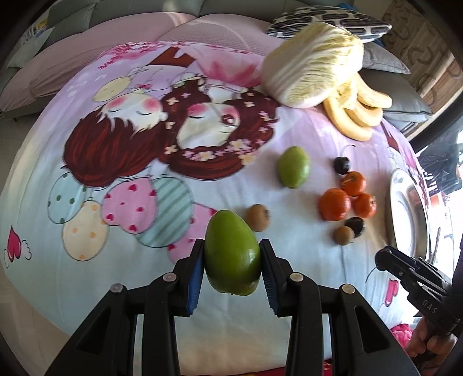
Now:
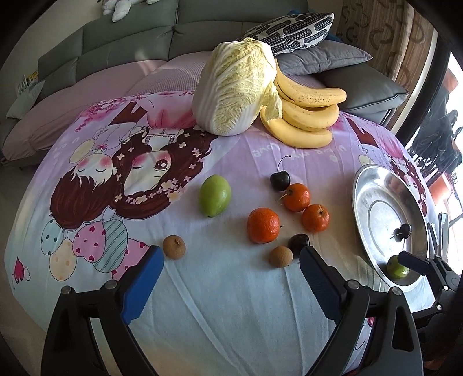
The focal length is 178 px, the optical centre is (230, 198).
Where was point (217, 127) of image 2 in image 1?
[289, 97]
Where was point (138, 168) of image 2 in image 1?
[197, 118]
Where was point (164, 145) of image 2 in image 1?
[226, 99]
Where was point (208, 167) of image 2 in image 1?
[278, 135]
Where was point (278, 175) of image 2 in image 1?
[342, 160]
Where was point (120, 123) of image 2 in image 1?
[164, 65]
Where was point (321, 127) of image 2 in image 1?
[370, 125]
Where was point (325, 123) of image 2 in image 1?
[373, 122]
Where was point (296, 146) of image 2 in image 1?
[346, 135]
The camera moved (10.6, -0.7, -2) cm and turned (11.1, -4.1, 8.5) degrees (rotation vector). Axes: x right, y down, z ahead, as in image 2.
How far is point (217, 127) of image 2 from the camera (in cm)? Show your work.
In image 1: (289, 97)
Lens distortion: too large to triangulate
Estimated depth ≈ 26.7 cm
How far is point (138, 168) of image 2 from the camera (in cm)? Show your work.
In image 1: (197, 118)
Lens distortion: too large to triangulate
Estimated depth ≈ 24.8 cm
